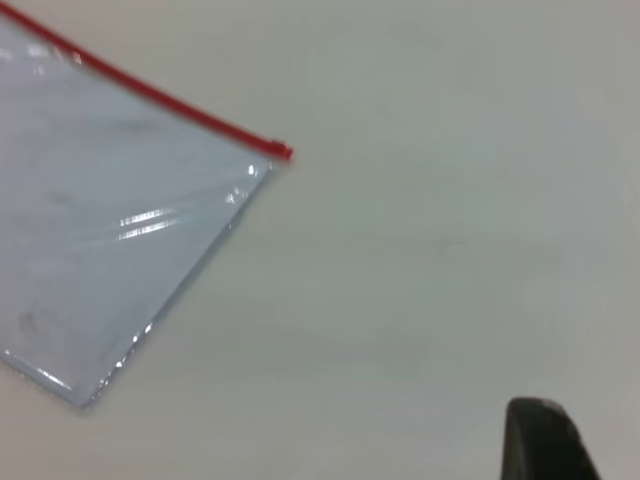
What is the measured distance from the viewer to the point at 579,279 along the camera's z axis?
0.50 m

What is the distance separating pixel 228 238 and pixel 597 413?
0.818 ft

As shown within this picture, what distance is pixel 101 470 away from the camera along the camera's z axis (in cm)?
43.7

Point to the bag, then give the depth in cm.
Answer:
(75, 207), 52.6 cm

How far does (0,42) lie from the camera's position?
60.3 centimetres

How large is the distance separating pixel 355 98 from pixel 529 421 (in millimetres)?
476

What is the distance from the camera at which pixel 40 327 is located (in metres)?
0.48

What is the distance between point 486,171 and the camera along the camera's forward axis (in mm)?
538

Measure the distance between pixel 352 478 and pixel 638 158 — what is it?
0.30 m

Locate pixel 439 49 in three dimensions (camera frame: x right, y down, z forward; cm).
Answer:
(9.1, -14.5, 59.4)

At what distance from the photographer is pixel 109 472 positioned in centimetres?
43.6

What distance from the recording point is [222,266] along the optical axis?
50.2cm

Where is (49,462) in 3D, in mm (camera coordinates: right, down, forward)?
(-151, 124, 439)

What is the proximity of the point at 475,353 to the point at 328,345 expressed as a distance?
88 mm

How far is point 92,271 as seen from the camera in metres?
0.50
